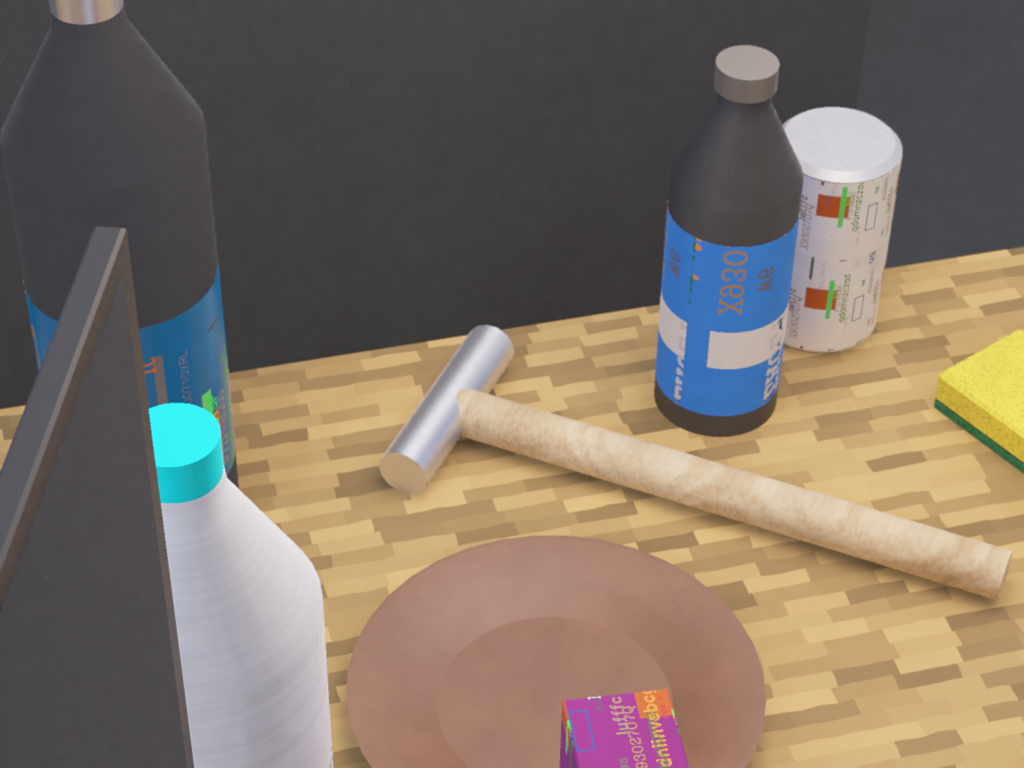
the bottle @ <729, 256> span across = 6.5 centimeters
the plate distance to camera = 105.5 centimeters
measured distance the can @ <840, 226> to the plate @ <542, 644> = 27.8 centimeters
